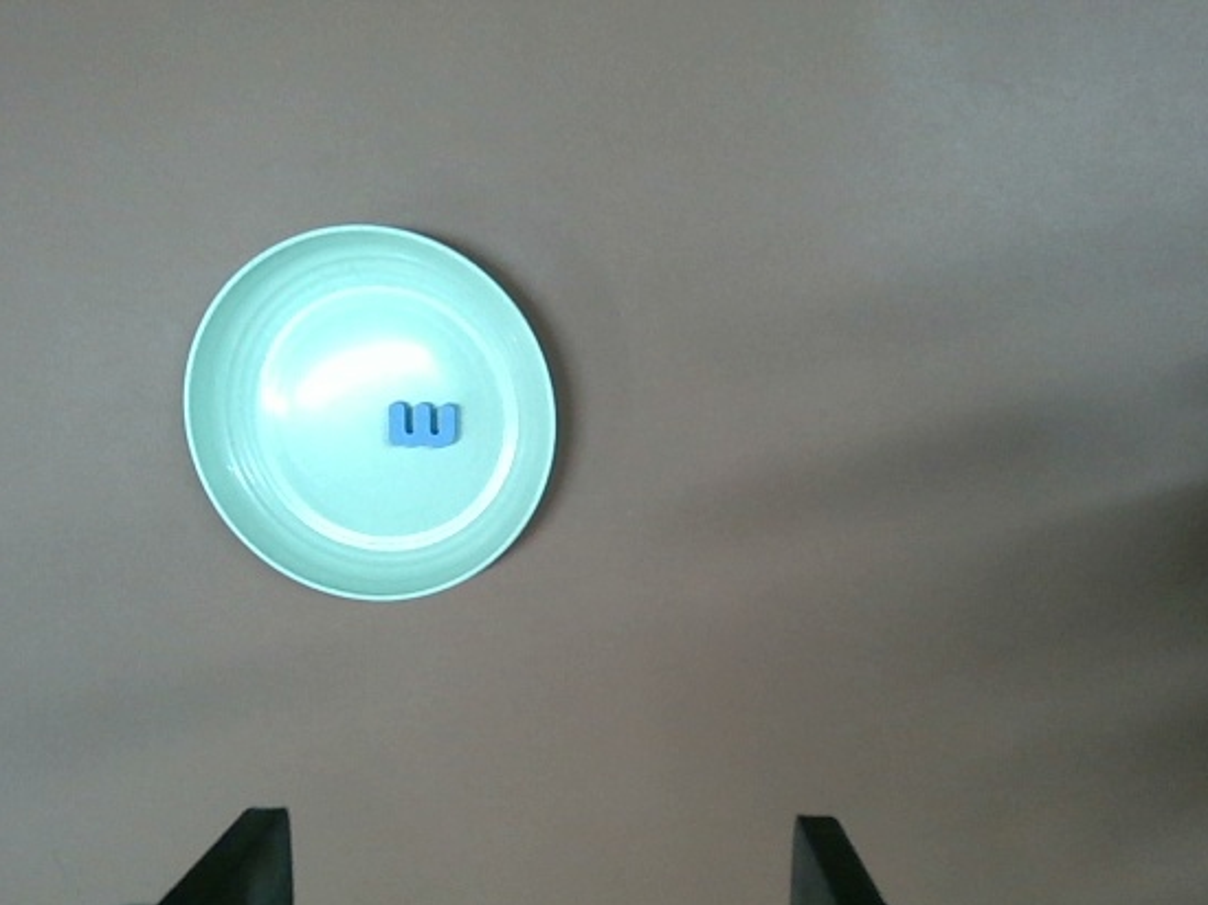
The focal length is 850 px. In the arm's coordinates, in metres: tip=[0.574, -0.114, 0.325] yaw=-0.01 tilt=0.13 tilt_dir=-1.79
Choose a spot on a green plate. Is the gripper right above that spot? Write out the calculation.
Green plate: at (251, 504)
Going straight down, the gripper lands at: (594, 522)
Error right in the picture ~ -0.191 m
Error up in the picture ~ 0.017 m
Picture right, in the arm's axes = (cos(yaw), sin(yaw)) = (cos(-0.01), sin(-0.01)) = (1.000, -0.010)
Picture up, in the arm's axes = (-sin(yaw), cos(yaw)) = (0.010, 1.000)
Move = error right * picture right + error up * picture up = -0.191 * (1.000, -0.010) + 0.017 * (0.010, 1.000) = (-0.191, 0.019) m
Goal = tip + move = (0.574, -0.114) + (-0.191, 0.019) = (0.383, -0.095) m
Length of the move = sqrt((-0.191)**2 + 0.019**2) = 0.192 m
Lined up (within 0.02 m)? 0.192 >= 0.02, so no
